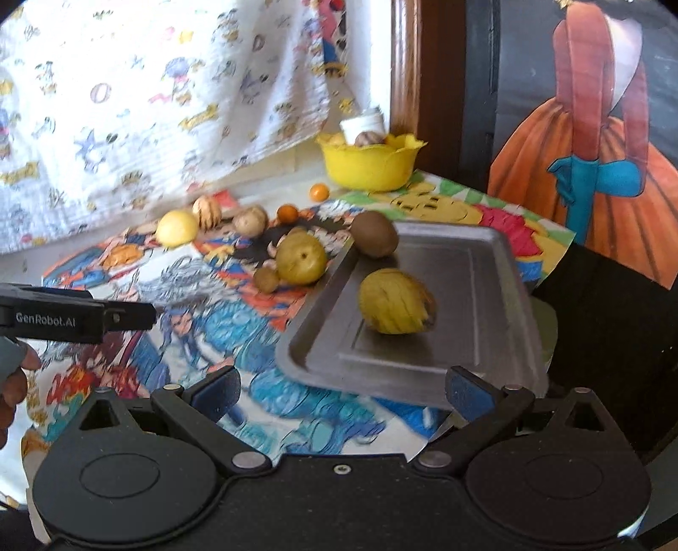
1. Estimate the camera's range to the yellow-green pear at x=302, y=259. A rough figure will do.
~0.29 meters
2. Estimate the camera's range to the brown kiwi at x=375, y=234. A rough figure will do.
~0.35 meters
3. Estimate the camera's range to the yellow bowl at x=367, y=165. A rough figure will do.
~0.52 meters
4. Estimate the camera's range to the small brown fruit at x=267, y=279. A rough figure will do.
~0.31 meters
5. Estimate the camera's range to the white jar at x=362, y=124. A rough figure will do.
~0.51 meters
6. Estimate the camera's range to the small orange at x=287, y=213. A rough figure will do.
~0.45 meters
